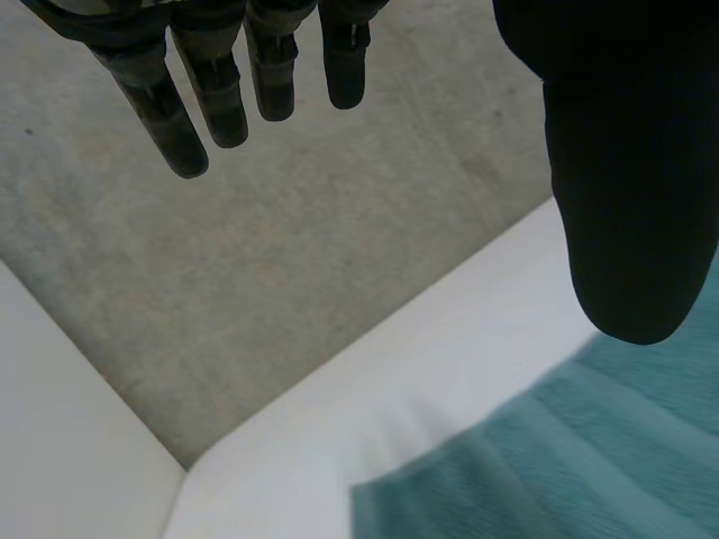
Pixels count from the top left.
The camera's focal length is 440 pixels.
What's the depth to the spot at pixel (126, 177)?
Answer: I'd say 56.8 centimeters.
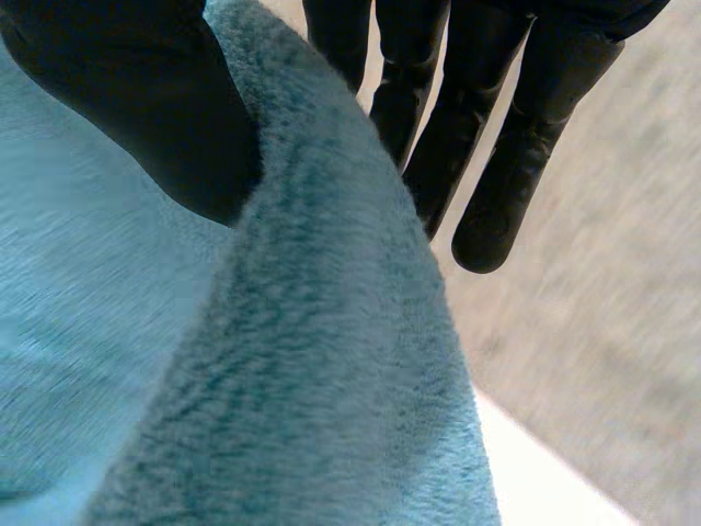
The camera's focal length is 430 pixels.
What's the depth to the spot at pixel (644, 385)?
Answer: I'd say 52.3 centimeters.
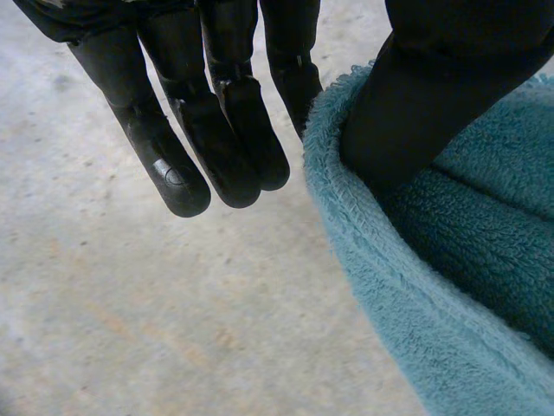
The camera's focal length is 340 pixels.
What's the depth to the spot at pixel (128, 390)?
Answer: I'd say 58.6 centimeters.
